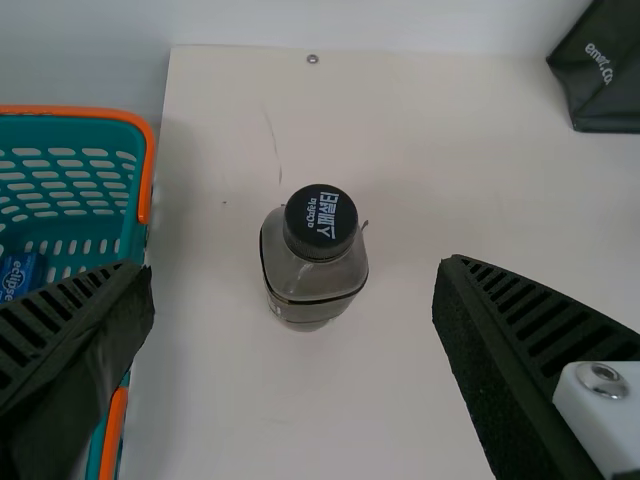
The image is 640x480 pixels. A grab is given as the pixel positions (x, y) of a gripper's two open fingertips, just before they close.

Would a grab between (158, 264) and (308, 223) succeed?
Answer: No

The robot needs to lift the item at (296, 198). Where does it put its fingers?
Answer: [[253, 258], [379, 235]]

